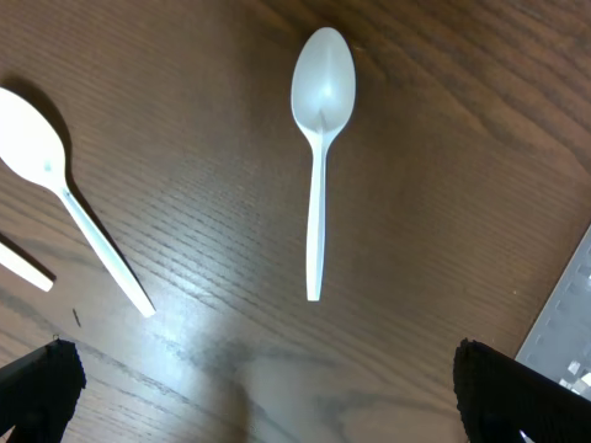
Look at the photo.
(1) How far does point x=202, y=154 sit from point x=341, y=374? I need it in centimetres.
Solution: 18.2 centimetres
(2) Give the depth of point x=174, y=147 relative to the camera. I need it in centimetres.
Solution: 24.5 centimetres
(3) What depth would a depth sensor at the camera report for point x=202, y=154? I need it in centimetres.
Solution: 24.8 centimetres
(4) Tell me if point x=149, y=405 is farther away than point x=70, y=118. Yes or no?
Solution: Yes
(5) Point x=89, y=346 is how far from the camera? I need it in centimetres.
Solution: 26.8 centimetres
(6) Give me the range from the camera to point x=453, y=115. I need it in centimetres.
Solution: 25.8 centimetres
